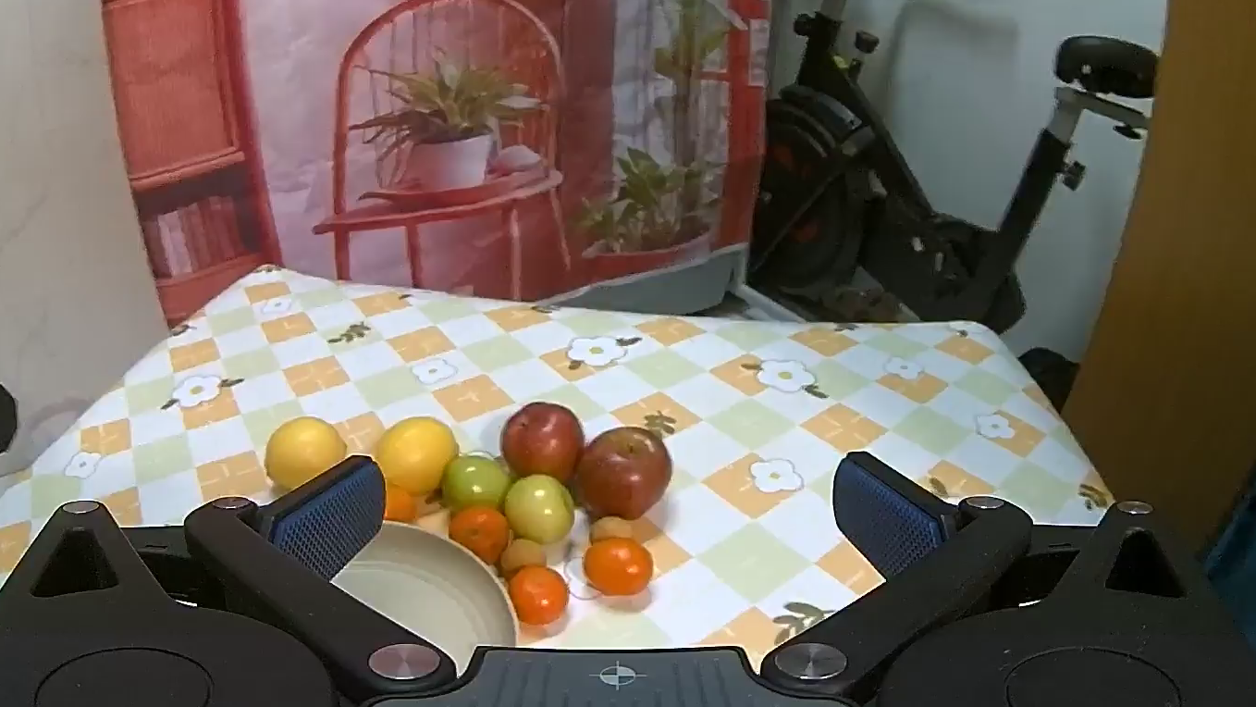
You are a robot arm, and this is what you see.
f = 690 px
Starting your eye at the apple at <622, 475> in the image and moving it to the yellow fruit at <304, 445>, does your gaze move right or left?
1: right
2: left

2

Would shoving the yellow fruit at <304, 445> rightward bring it closer to the middle of the picture?
1: yes
2: no

1

